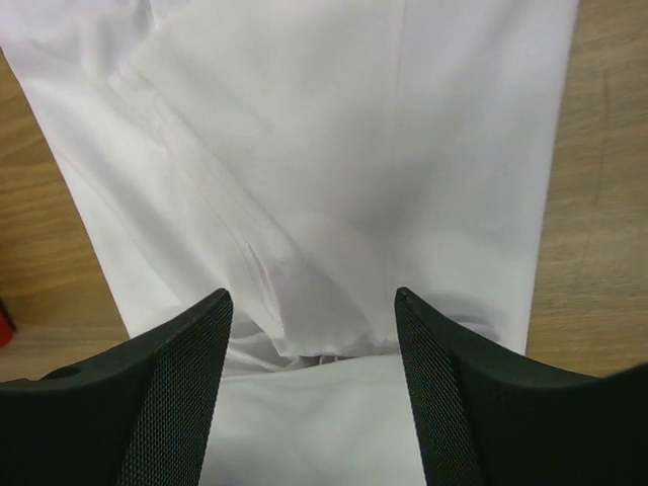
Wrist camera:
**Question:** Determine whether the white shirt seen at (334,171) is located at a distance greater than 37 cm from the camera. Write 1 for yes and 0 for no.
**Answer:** 0

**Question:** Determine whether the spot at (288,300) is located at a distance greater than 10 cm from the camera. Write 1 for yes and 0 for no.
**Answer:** 1

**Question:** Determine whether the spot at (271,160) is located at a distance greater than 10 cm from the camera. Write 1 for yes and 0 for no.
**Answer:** 1

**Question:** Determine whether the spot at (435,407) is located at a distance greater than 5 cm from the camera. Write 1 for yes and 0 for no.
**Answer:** 1

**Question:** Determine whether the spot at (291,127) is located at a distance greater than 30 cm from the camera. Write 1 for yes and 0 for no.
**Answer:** 0

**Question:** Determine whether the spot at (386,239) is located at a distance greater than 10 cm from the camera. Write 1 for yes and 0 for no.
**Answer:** 1

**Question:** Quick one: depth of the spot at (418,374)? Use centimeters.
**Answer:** 11.4 cm

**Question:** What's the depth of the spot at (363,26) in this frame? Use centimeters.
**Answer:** 15.3 cm

